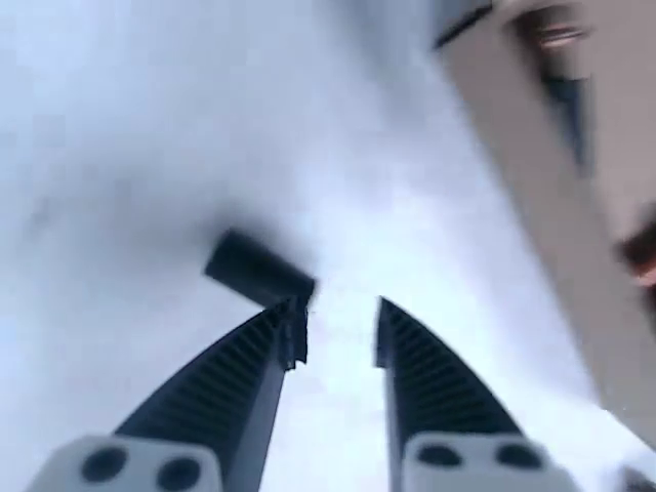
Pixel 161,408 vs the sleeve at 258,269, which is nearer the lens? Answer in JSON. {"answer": "pixel 161,408"}
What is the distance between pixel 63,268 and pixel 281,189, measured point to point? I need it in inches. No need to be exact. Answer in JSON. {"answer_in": 3}
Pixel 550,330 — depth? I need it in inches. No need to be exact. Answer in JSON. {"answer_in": 7}
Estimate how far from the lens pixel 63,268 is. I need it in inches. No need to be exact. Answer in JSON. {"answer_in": 6}
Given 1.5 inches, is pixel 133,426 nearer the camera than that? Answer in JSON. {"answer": false}
